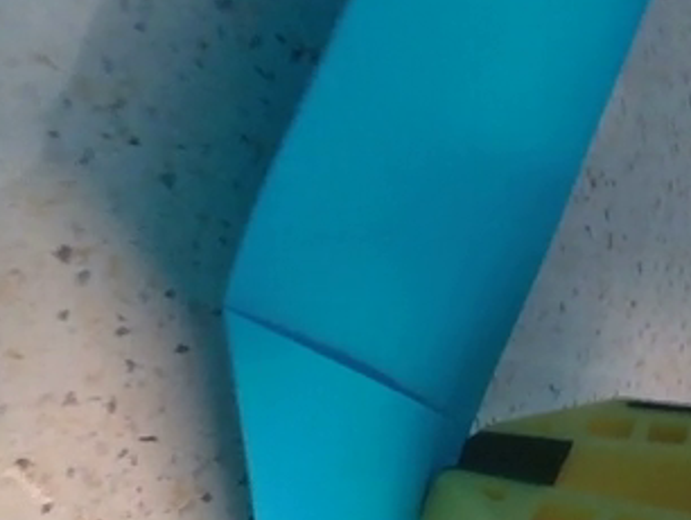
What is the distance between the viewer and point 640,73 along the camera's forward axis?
0.780 feet

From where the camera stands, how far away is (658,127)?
0.252 metres

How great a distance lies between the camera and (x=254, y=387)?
0.416 ft

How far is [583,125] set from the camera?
190 mm

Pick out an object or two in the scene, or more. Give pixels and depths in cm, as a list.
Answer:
- paper (443, 202): 15.6 cm

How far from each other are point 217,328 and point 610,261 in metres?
0.137

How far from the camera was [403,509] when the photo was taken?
0.166 m

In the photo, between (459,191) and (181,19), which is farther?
(459,191)

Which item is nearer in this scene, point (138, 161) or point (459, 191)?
point (138, 161)

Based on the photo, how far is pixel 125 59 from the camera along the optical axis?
0.124m

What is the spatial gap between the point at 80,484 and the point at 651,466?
0.346ft

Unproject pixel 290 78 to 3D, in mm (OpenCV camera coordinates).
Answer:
(-9, -30, 147)

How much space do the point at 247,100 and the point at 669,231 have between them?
6.76 inches

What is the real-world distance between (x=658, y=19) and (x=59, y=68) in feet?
0.578

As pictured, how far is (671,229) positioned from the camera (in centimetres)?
27.0

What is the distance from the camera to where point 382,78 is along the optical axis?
138 millimetres

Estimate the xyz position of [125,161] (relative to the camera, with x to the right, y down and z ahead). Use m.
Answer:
(-0.031, -0.014, 0.127)

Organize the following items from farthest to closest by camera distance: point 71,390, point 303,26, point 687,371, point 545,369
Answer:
1. point 687,371
2. point 545,369
3. point 303,26
4. point 71,390
